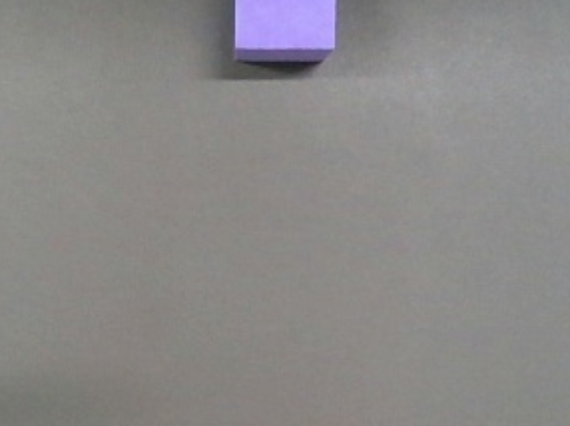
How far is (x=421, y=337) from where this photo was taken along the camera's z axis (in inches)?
22.00

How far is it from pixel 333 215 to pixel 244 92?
0.347 feet

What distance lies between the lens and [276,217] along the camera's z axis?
1.793ft

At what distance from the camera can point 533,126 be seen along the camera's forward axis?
0.555m

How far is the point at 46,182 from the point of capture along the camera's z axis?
1.753ft

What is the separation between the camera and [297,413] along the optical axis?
1.826 ft

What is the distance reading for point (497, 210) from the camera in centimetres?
55.7

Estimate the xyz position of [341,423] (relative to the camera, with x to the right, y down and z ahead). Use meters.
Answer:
(0.041, 0.154, 0.559)

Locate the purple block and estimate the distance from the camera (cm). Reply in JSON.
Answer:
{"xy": [285, 0], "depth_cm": 48.6}

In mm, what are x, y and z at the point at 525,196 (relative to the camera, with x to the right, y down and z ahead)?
(167, -11, 557)

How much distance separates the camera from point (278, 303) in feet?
1.806

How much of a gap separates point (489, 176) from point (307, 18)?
0.173m

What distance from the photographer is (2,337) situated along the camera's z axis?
539mm

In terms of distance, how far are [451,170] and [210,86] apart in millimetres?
177

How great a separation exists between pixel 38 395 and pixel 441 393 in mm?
294
